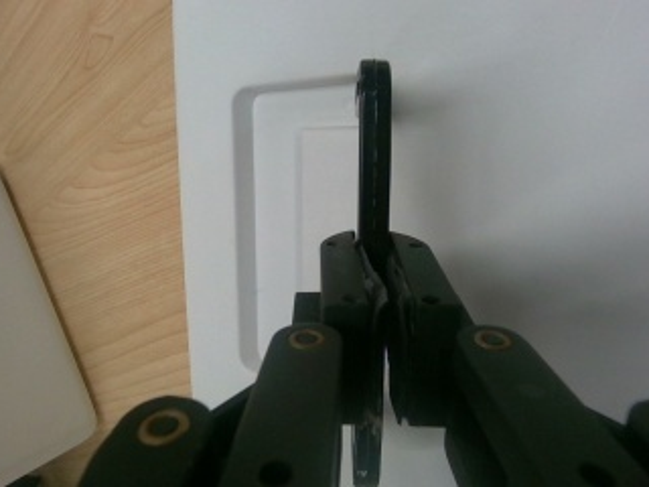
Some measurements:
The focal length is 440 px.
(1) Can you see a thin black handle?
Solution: Yes
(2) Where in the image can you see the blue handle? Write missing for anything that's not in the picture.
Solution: missing
